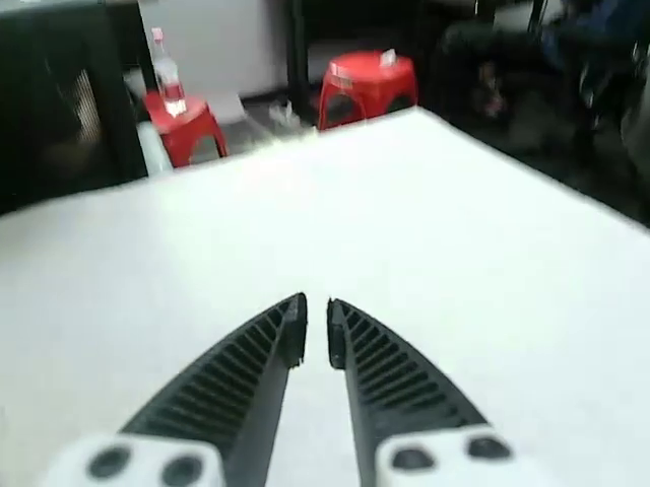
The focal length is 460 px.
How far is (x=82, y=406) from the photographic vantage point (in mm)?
289

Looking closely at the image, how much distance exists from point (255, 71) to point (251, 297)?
6.288 feet

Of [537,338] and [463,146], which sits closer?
[537,338]

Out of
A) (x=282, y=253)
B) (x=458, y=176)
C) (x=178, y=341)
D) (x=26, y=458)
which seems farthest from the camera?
(x=458, y=176)

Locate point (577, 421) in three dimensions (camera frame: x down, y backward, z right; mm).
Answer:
(113, -291, 154)

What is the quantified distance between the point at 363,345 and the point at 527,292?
1.018 ft

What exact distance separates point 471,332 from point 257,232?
0.21 meters

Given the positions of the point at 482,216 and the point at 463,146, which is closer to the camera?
the point at 482,216

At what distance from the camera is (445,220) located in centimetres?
45.9

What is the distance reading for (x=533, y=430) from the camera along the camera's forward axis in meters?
0.28

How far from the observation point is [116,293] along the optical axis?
1.205 feet

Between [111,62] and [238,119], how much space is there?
1723 millimetres

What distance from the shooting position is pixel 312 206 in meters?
0.47

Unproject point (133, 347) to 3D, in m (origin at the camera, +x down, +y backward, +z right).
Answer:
(0.074, -0.326, -0.142)

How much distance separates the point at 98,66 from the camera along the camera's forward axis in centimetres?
46.6

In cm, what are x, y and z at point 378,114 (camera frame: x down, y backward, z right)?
(-45.0, -158.7, 15.4)

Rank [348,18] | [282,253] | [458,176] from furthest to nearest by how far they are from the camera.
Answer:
[348,18]
[458,176]
[282,253]

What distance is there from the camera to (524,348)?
334mm

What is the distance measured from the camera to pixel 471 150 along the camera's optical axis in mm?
578

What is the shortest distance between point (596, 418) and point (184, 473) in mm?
300

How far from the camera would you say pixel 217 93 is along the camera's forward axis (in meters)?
2.06

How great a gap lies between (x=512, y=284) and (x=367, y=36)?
6.222 feet
